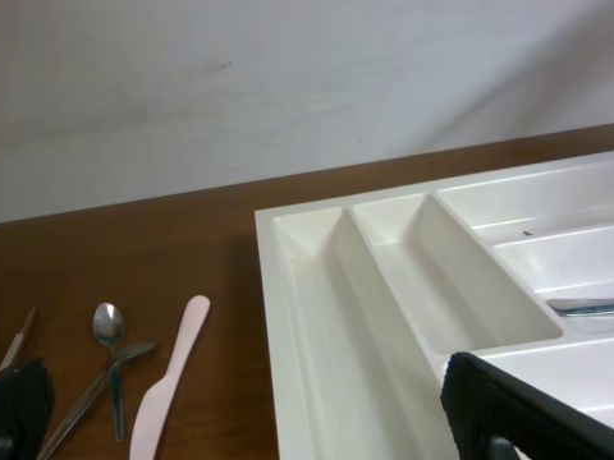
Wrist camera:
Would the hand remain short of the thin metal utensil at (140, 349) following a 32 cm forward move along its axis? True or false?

False.

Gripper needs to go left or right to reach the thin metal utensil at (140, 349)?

left

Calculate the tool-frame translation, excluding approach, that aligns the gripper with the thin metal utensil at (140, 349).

9.3 cm to the left and 17.2 cm down.

